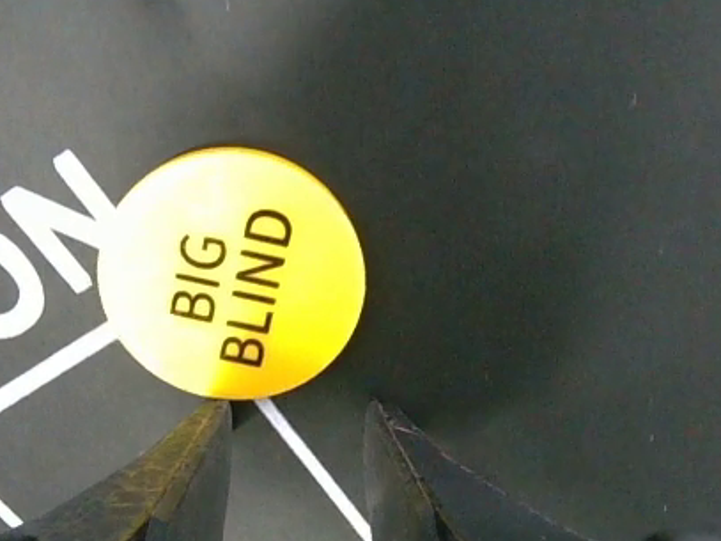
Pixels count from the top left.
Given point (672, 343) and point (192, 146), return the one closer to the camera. point (192, 146)
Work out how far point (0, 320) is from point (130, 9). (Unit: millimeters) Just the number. 66
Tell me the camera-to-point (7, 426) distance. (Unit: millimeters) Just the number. 144
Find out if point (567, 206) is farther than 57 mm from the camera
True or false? True
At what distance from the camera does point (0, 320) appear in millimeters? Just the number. 135
